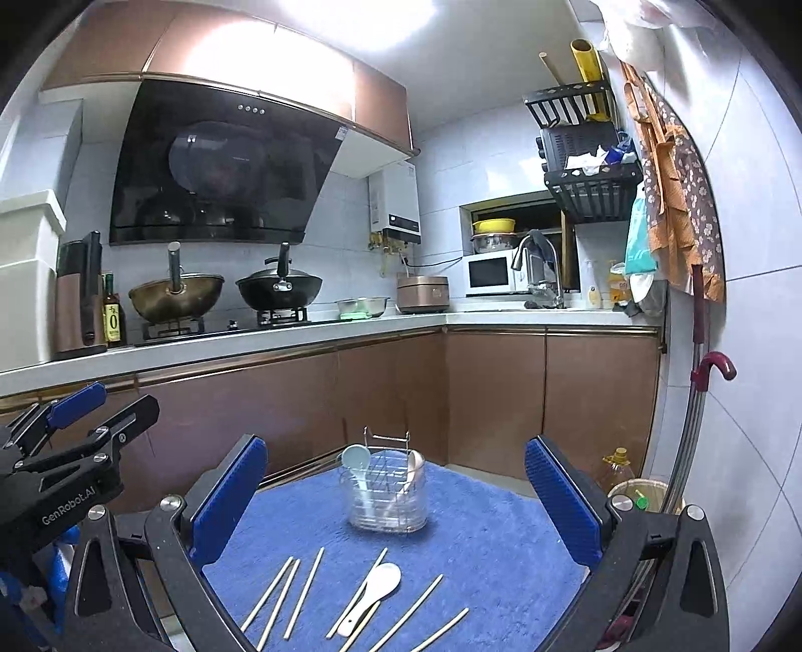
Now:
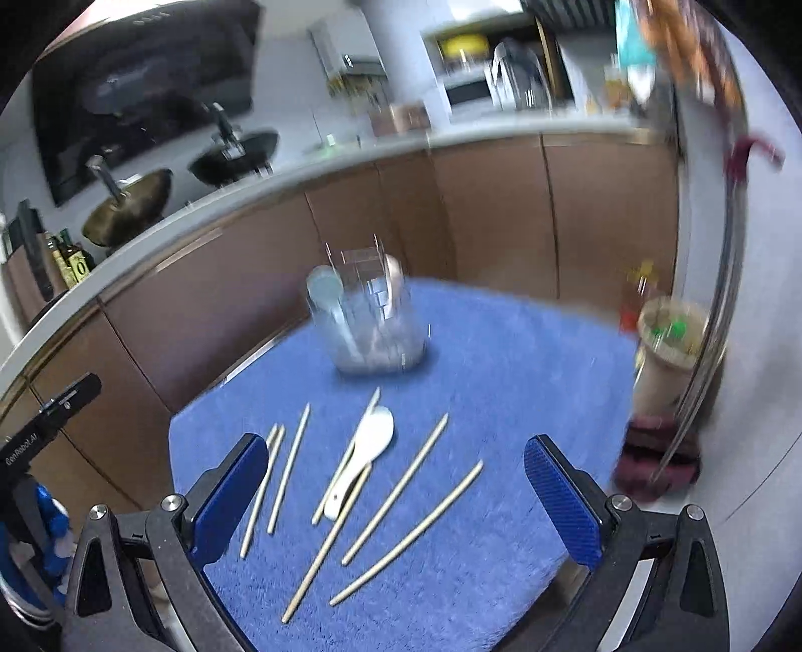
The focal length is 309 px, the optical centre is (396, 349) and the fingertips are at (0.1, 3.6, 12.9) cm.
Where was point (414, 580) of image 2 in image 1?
out of view
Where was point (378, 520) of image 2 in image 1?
[384, 641]
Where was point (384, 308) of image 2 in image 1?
[402, 486]
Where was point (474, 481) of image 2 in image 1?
[461, 620]
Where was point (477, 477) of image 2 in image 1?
[464, 617]
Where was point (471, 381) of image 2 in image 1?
[462, 552]
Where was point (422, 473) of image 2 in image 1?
[420, 613]
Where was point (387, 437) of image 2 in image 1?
[394, 584]
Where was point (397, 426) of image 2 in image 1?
[402, 577]
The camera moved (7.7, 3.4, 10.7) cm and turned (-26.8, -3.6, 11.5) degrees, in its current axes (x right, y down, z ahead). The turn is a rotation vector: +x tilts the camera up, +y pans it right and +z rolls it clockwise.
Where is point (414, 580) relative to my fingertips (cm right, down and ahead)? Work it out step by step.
Match in image 1: out of view, so can't triangulate
Depth by eye ≈ 20.1 cm
Right of the camera ≈ 1.5 cm
Down from the camera ≈ 19.0 cm
From the fingertips = (right, down, depth) − fingertips = (1.5, 19.0, 20.1) − (0.1, 3.6, 12.9) = (1.4, 15.4, 7.2) cm
Between the fingers? no
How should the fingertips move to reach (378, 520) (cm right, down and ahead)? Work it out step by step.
Match in image 1: (384, 641)
Lens distortion: too large to triangulate
Depth by eye ≈ 25.5 cm
Right of the camera ≈ -1.7 cm
Down from the camera ≈ 15.9 cm
From the fingertips = (right, down, depth) − fingertips = (-1.7, 15.9, 25.5) − (0.1, 3.6, 12.9) = (-1.8, 12.3, 12.6) cm
Between the fingers? no
